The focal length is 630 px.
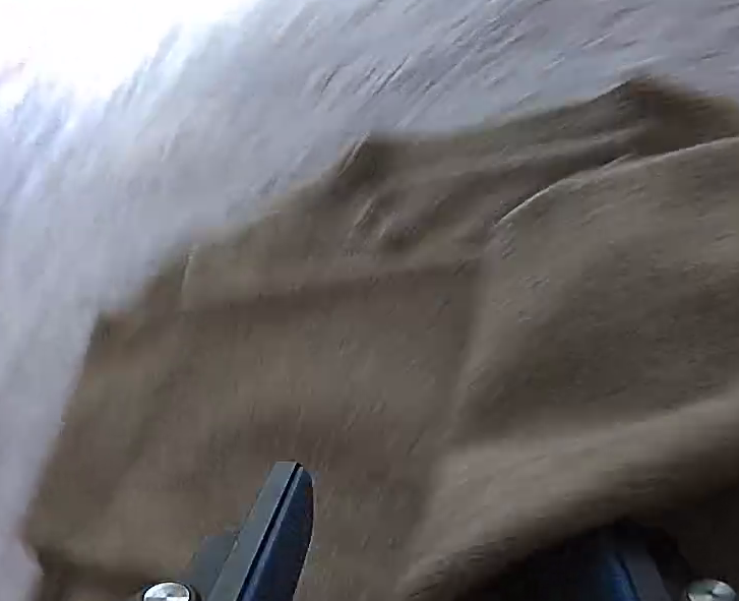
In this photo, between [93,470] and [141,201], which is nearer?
[93,470]

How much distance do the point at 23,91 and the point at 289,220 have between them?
1.007 metres

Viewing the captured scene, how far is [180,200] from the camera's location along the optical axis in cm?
38.6

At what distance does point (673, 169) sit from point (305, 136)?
222 mm

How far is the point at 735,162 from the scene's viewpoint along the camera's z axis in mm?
130

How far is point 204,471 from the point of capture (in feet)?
0.705

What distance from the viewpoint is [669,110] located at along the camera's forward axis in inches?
6.80

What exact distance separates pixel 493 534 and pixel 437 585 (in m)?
0.014

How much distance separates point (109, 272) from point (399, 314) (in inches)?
10.89

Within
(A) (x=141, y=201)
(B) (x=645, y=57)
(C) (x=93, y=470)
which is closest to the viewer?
(B) (x=645, y=57)

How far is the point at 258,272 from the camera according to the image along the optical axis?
0.864 feet

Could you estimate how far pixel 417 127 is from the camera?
25.9 cm

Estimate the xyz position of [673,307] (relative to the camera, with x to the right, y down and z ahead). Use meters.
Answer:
(0.060, 0.001, 0.113)

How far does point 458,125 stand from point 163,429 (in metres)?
0.173

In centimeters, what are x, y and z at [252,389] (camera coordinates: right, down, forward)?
(-4.3, 3.2, 22.3)

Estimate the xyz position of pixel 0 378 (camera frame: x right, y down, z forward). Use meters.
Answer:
(-0.308, 0.061, 0.452)

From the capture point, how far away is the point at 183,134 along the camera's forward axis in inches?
17.94

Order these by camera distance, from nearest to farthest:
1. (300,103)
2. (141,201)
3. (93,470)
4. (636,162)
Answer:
(636,162) < (93,470) < (300,103) < (141,201)

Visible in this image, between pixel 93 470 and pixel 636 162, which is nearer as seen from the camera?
pixel 636 162

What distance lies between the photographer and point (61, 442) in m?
0.294

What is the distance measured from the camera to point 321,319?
0.726 feet

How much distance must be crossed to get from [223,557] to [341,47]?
0.333 m

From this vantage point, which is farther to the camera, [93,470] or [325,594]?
[93,470]
